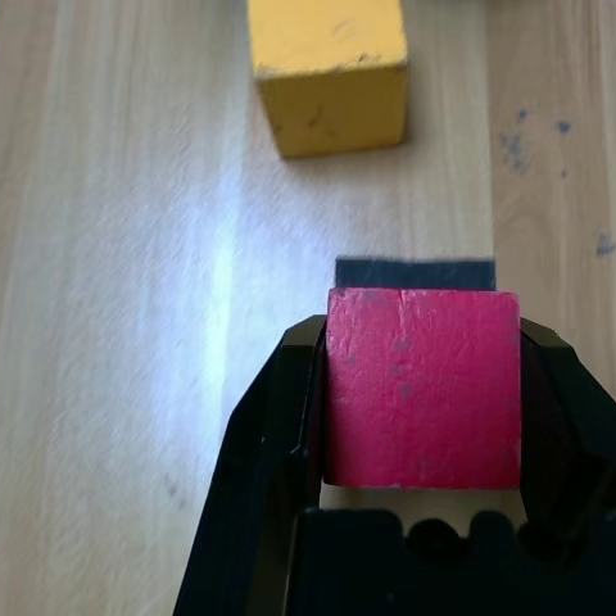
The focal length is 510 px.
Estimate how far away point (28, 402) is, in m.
0.15
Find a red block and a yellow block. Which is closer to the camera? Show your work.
Red block: at (422, 413), depth ≈ 10.3 cm
Yellow block: at (329, 57), depth ≈ 13.3 cm
Depths: 10.3 < 13.3
Closer: red block
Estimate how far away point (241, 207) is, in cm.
16.1
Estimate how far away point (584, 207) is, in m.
0.16
